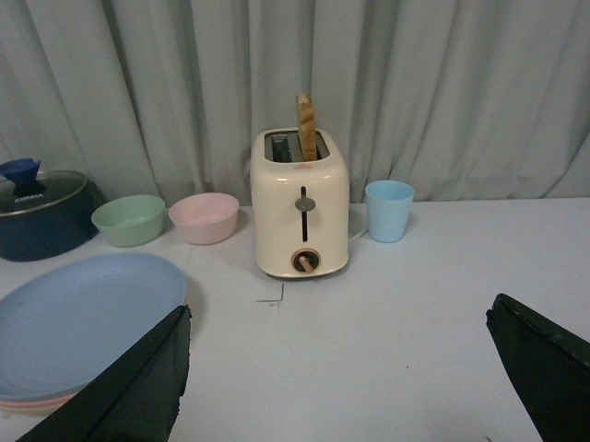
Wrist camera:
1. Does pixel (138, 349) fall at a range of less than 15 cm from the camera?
yes
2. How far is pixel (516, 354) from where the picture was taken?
0.089 m
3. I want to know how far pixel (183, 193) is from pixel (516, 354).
0.684 m
